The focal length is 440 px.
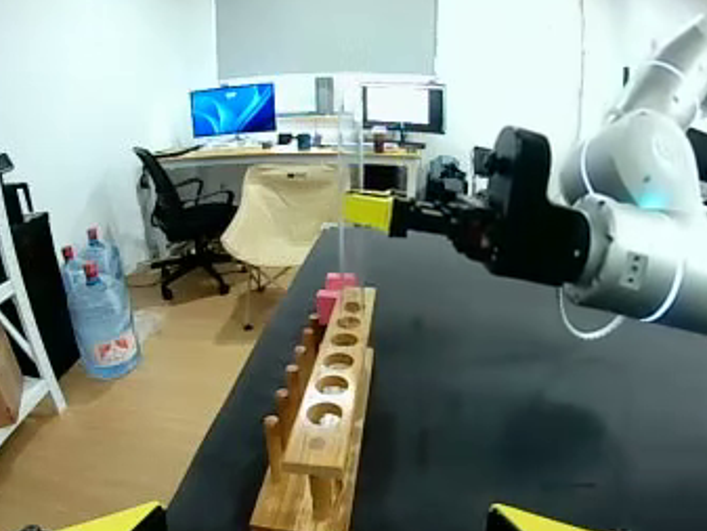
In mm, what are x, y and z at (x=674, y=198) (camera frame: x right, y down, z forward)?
(307, -81, 343)

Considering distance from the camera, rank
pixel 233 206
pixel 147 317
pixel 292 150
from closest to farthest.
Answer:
pixel 147 317 < pixel 233 206 < pixel 292 150

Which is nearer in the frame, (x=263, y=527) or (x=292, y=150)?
(x=263, y=527)

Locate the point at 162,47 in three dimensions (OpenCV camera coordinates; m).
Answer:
(-1.267, -1.588, 2.622)

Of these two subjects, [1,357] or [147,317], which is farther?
[147,317]

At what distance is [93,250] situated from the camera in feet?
6.577

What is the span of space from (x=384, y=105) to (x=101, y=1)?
1.931m

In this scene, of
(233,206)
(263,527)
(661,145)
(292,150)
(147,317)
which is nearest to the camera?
(263,527)

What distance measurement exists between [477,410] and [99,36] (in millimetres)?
2706

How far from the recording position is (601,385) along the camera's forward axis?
43.8 centimetres

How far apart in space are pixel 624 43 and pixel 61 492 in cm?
401.5

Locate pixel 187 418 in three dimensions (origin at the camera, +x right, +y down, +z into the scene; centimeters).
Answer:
(-59.2, 53.2, 142.6)

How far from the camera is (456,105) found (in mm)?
2941

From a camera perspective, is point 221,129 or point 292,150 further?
point 221,129

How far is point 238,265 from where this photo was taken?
109.83 inches

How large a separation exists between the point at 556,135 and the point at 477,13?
102.3cm

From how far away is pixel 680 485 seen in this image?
28.6cm

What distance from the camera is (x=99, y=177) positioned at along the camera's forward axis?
2.287m

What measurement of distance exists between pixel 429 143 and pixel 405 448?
295.5 centimetres

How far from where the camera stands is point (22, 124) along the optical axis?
5.331 ft

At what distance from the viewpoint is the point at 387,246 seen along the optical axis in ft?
2.804

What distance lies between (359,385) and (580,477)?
0.222 metres

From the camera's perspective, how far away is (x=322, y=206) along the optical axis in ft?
6.854
